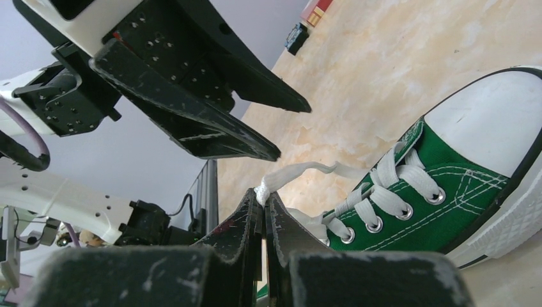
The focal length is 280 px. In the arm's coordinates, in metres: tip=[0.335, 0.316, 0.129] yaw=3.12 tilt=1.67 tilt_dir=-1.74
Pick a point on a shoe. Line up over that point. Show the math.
Shoe: at (447, 197)
Where the gripper would land: (333, 228)
Gap right in the picture ≈ 0.060 m
Gap up in the picture ≈ -0.011 m (measured parallel to the ground, though from here the point appears above the landing spot)
Picture right, in the arm's axes = (cos(yaw), sin(yaw)) = (cos(3.12), sin(3.12)) = (-1.000, 0.022)
Picture up, in the arm's axes = (-sin(yaw), cos(yaw)) = (-0.022, -1.000)
Move = gap right × picture right + gap up × picture up = 0.060 × (-1.000, 0.022) + (-0.011) × (-0.022, -1.000) = (-0.060, 0.012) m
New position = tip + move = (0.335, 0.316) + (-0.060, 0.012) = (0.275, 0.328) m
Length of the move = √((-0.060)² + 0.012²) = 0.061 m
Lined up before moving (within 0.02 m)? 0.061 ≥ 0.02, so no
